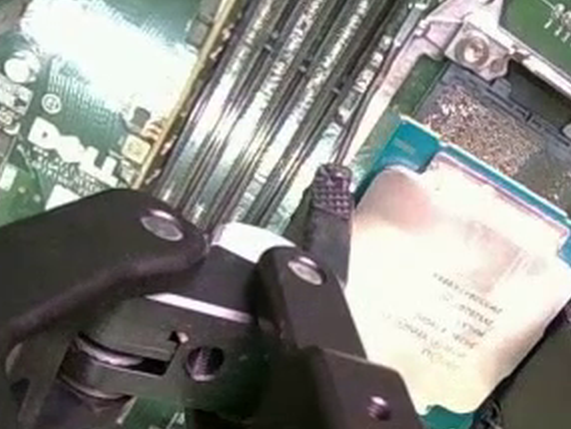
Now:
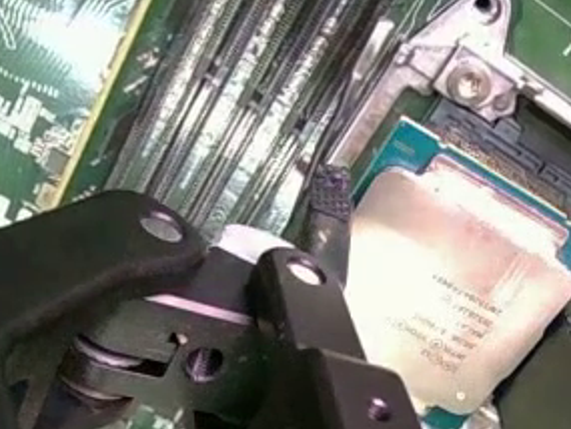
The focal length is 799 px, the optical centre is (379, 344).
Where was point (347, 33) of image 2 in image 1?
[377, 12]
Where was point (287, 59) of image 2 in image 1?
[330, 32]
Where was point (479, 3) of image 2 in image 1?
out of view
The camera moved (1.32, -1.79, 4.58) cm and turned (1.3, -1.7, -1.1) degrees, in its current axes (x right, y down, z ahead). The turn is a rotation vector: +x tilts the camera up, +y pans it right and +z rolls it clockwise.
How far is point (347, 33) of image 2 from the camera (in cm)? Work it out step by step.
Match in image 1: (377, 12)
Lens distortion: small
With the camera's turn undone = (377, 12) rotated by (-1.3, 1.7, 1.1) degrees = (407, 33)
Parallax in x = 407 − 347 = 60 px
Pixels from centre = 407 − 379 = 28 px
Depth = (focal length × move right − pixels from centre × move ahead) ÷ parallax = (799 × 1.32 − 28 × 4.58) ÷ 60 = (1054.68 − 128.24) ÷ 60 = 926.44 ÷ 60 = 15.4 cm
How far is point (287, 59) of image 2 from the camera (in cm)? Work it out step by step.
Match in image 1: (330, 32)
Lens distortion: small
With the camera's turn undone = (330, 32) rotated by (-1.3, 1.7, 1.1) degrees = (360, 52)
Parallax in x = 360 − 287 = 73 px
Pixels from centre = 360 − 379 = -19 px
Depth = (focal length × move right − pixels from centre × move ahead) ÷ parallax = (799 × 1.32 − (-19) × 4.58) ÷ 73 = (1054.68 − (-87.02)) ÷ 73 = 1141.7 ÷ 73 = 15.6 cm
